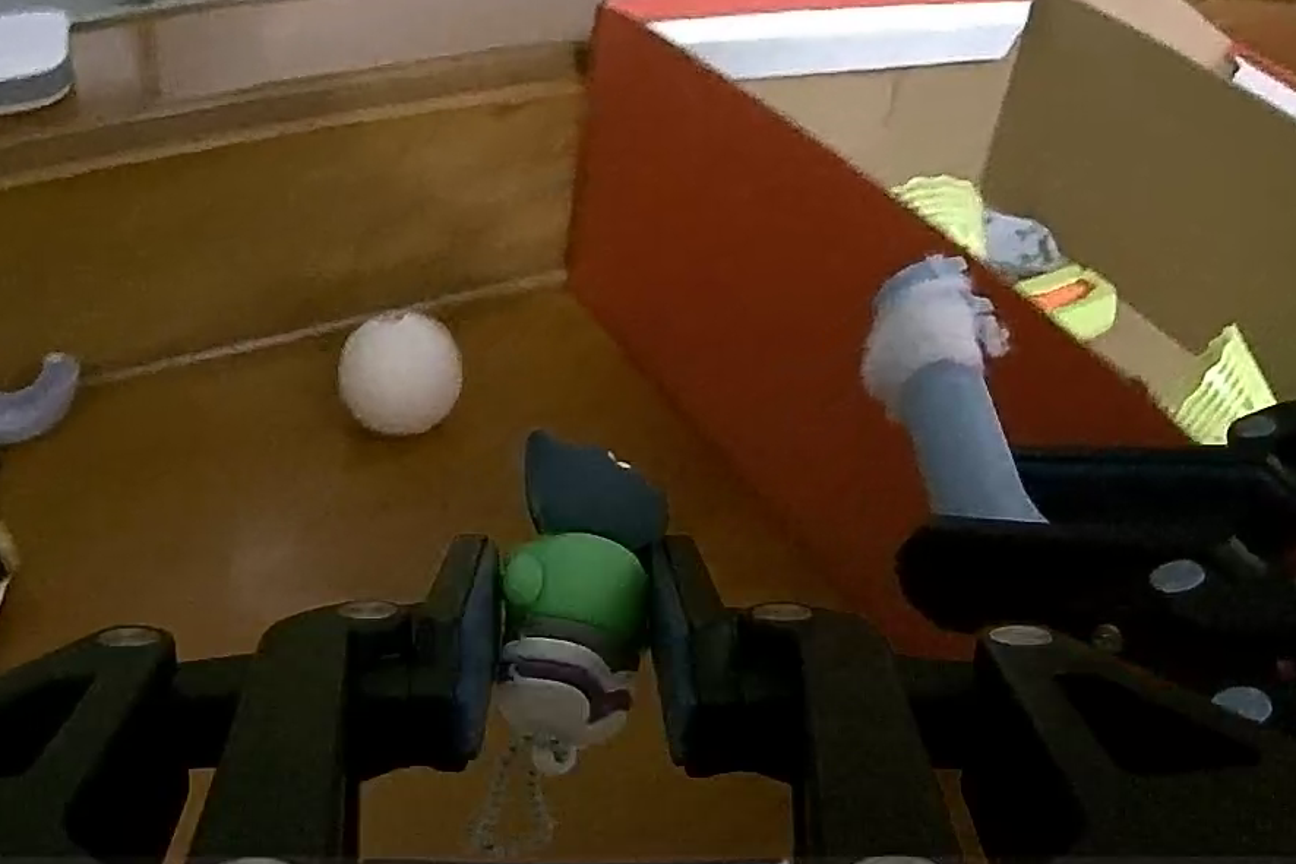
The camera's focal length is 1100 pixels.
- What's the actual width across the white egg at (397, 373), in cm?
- 3.9 cm.
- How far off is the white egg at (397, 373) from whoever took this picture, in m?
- 0.339 m.
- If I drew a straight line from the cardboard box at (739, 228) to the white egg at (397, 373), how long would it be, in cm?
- 11.5 cm.
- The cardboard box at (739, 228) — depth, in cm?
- 33.3 cm.
